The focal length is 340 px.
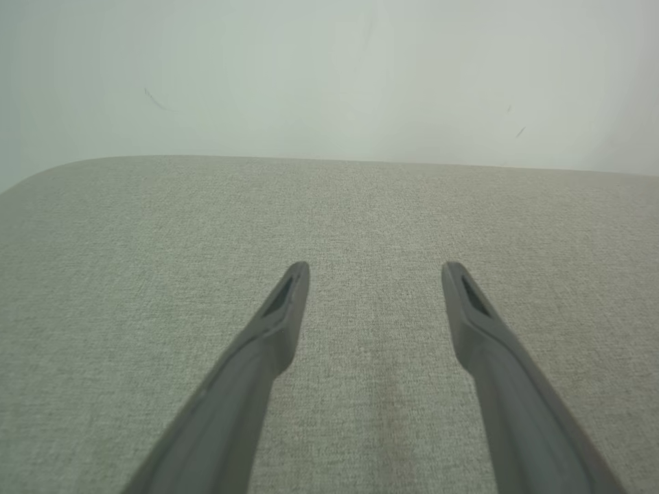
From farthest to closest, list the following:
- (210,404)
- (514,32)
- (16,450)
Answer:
1. (514,32)
2. (16,450)
3. (210,404)

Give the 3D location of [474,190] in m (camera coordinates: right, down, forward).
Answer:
(0.137, -0.054, 0.304)

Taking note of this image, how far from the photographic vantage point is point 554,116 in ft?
1.595

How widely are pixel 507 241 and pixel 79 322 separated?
270mm

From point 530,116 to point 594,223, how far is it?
12.33 inches

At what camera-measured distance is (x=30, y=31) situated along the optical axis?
1.438 feet

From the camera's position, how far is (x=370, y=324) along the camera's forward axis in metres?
0.180

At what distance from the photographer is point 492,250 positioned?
225mm

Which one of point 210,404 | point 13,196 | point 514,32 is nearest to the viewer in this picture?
point 210,404

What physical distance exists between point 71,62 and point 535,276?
1.971ft

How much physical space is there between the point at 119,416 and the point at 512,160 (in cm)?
59.2

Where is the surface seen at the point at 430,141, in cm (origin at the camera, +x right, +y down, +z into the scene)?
(16.0, -16.8, 51.6)

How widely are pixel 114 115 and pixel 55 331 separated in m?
0.425

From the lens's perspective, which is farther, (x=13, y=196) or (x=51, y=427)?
(x=13, y=196)

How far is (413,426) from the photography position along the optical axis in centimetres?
14.2

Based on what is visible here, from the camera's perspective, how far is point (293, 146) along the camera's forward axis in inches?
20.64

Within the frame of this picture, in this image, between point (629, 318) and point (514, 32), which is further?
point (514, 32)

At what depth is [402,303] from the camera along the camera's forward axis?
190 millimetres

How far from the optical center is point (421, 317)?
0.597 ft

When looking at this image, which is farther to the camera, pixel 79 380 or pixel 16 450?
pixel 79 380

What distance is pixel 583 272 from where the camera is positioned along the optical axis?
20.8 centimetres

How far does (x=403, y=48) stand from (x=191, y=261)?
1.319 ft

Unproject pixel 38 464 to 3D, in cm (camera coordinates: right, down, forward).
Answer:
(-11.4, 8.6, 13.9)
